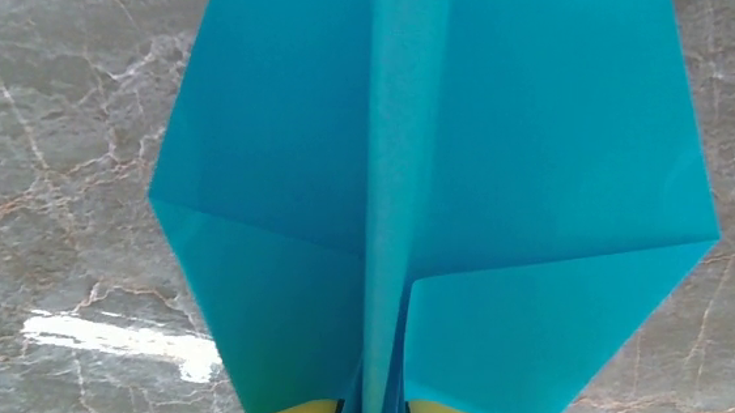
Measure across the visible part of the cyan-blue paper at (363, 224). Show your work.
True size ≈ 10.6 cm
Edge pixels: (180, 261), (701, 156)
Size in pixels = sqrt((701 - 180)^2 + (261 - 156)^2) = 531 px
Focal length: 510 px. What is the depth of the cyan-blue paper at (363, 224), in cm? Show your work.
Depth = focal length * true size / size in pixels = 510 * 10.6 / 531 = 10.2 cm
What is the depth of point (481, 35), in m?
0.093
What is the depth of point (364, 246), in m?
0.101
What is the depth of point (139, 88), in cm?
9.0
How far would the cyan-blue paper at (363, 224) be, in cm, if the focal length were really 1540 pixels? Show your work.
Depth = focal length * true size / size in pixels = 1540 * 10.6 / 531 = 30.7 cm
